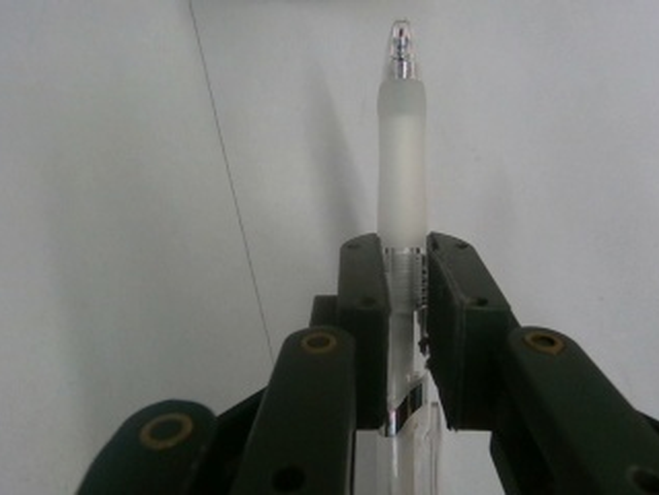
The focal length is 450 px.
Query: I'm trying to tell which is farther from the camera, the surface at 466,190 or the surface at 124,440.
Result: The surface at 466,190.
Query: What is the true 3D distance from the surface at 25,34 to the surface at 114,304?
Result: 10.6 cm.
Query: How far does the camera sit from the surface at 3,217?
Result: 15.5 cm.
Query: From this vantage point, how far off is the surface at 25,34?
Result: 17.0 cm.
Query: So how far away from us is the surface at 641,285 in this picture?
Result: 14.2 cm.
